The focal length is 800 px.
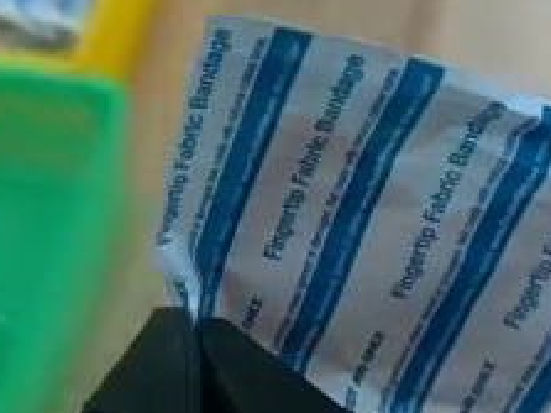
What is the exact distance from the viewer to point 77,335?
0.867ft

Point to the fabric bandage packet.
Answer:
[433,253]

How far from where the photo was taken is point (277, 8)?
1.032 ft

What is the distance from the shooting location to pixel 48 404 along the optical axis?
0.25 metres

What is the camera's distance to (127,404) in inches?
2.98

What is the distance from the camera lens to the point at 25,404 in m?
0.21

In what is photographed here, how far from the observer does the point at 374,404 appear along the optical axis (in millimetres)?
111

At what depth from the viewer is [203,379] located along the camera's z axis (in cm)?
8.7

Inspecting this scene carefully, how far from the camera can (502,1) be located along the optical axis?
0.998 ft

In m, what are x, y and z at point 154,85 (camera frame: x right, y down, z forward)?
(-0.047, -0.047, 0.306)
